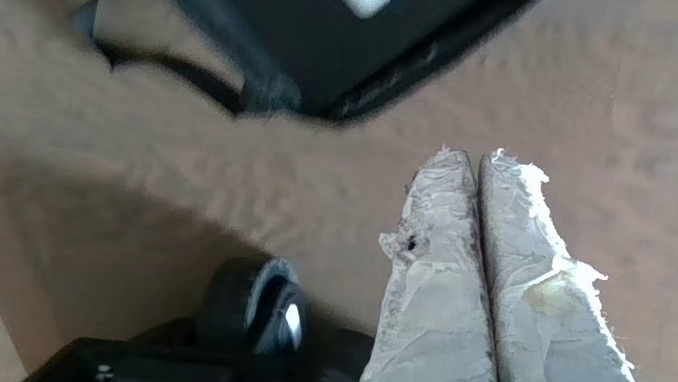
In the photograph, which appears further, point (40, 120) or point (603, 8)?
point (40, 120)

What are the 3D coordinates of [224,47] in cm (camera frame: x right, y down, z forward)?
(-7.3, -9.3, 40.3)

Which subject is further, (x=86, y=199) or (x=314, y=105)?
(x=86, y=199)

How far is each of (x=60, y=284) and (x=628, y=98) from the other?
0.694m

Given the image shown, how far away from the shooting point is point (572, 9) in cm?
46.2

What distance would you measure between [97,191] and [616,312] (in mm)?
578

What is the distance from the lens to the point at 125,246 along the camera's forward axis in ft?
2.372

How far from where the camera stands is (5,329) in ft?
2.802

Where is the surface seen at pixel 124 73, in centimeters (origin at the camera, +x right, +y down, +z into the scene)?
(-20.6, -11.4, 61.5)

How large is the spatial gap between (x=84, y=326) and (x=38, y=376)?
31.5cm

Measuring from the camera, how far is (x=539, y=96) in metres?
0.500

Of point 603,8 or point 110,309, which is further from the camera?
point 110,309

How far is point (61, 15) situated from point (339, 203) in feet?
1.044

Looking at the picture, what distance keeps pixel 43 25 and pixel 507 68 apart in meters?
0.447

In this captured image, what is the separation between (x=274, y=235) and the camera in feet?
2.140

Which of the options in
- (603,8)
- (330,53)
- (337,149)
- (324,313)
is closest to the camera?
(330,53)

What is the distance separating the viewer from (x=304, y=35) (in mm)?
385

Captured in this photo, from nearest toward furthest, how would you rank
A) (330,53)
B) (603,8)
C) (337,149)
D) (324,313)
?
(330,53), (603,8), (337,149), (324,313)

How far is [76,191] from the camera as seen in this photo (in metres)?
0.703

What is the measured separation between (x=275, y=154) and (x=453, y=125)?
0.183 metres

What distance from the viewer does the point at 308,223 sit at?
633mm

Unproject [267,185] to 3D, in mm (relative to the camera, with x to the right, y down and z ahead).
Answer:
(-71, -5, 626)

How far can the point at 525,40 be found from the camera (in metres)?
0.483
